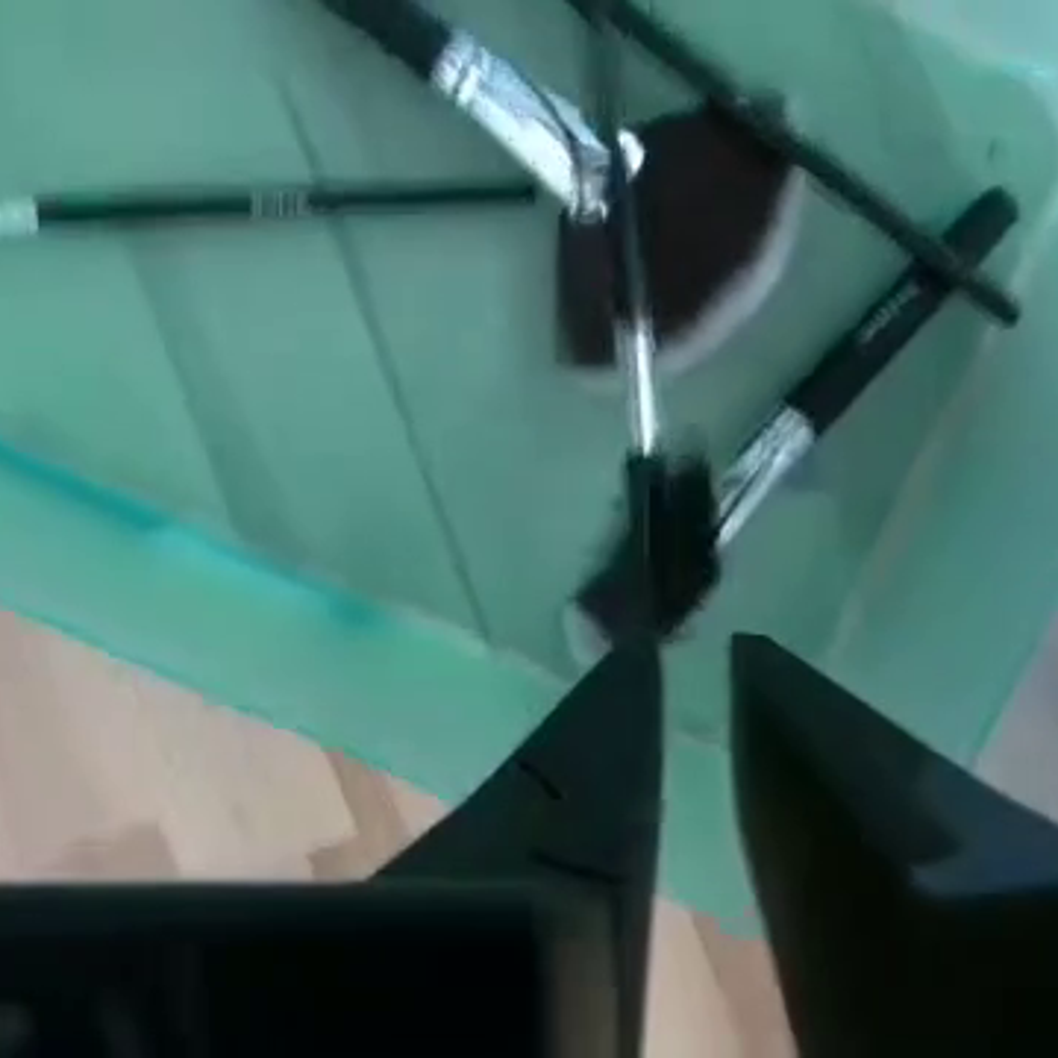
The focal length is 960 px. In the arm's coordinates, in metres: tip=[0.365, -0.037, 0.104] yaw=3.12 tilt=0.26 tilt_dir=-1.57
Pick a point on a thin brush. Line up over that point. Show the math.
Thin brush: pixel (739, 104)
Spot straight below the gripper: (673, 556)
Gap right in the picture ≈ 0.012 m
Gap up in the picture ≈ 0.098 m
Picture right, in the arm's axes = (cos(yaw), sin(yaw)) = (cos(3.12), sin(3.12)) = (-1.000, 0.022)
Picture up, in the arm's axes = (-sin(yaw), cos(yaw)) = (-0.022, -1.000)
Move = gap right × picture right + gap up × picture up = 0.012 × (-1.000, 0.022) + 0.098 × (-0.022, -1.000) = (-0.014, -0.098) m
New position = tip + move = (0.365, -0.037) + (-0.014, -0.098) = (0.351, -0.135) m
Length of the move = √((-0.014)² + (-0.098)²) = 0.099 m
Lined up already (within 0.02 m)? 0.099 ≥ 0.02, so no
